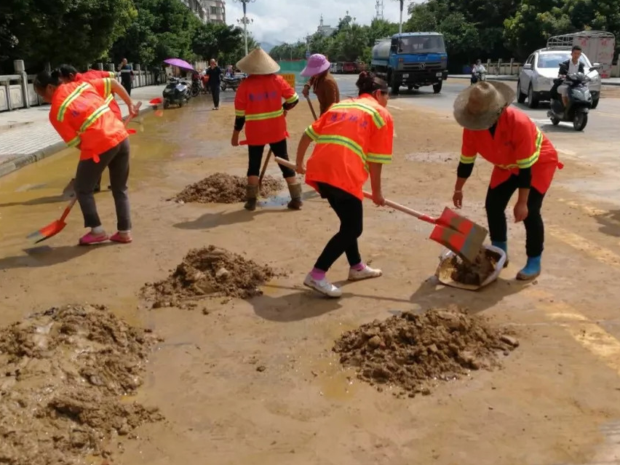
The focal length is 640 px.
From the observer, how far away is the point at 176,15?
42.7 metres

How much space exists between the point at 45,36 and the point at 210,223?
18.1 metres

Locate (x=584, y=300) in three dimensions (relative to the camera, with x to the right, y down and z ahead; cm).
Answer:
(182, 45, 437)

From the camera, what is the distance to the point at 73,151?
39.8ft

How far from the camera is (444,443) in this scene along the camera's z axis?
279cm

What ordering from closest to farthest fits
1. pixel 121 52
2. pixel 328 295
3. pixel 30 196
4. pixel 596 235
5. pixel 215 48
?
pixel 328 295, pixel 596 235, pixel 30 196, pixel 121 52, pixel 215 48

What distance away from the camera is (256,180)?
6815 millimetres

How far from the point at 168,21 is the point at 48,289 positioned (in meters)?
41.0

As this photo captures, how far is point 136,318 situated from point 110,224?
99.4 inches

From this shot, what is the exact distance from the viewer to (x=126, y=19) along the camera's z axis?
80.2 ft

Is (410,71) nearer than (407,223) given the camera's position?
No

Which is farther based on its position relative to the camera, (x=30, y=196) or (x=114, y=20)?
(x=114, y=20)

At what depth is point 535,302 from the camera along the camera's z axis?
171 inches

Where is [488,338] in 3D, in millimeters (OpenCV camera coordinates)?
(999, 590, 3671)

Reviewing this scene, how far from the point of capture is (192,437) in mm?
2820

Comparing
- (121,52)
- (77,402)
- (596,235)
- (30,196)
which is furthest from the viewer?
(121,52)

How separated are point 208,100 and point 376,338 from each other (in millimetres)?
27651

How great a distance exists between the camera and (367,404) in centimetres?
311

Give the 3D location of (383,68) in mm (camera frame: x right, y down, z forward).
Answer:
(3275, -7392, 28864)

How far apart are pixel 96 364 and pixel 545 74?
53.8 feet

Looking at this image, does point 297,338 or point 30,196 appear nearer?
point 297,338

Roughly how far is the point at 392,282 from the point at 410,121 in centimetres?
1163

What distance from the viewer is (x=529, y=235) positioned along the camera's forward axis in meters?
4.72
